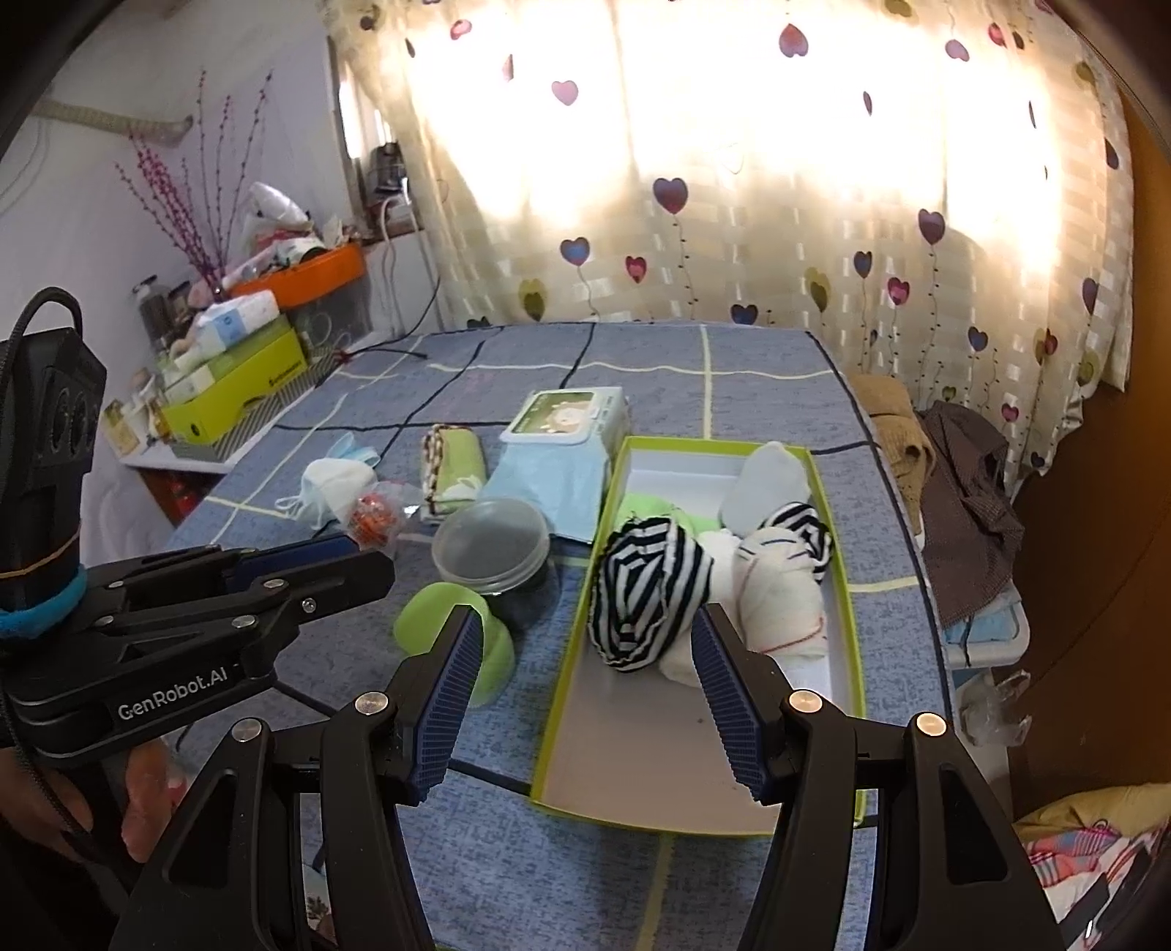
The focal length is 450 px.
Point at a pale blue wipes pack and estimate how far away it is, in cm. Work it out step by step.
Location: (563, 480)
Edge pixels: (497, 464), (603, 491)
Size in the image = sqrt((603 - 497)**2 + (491 - 464)**2) = 109 px
True size ~ 7.5 cm
Depth = focal length * true size / size in the image = 450 * 7.5 / 109 = 31.0 cm
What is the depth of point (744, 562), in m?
0.24
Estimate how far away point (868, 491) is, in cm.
32.0
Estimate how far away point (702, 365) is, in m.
0.53
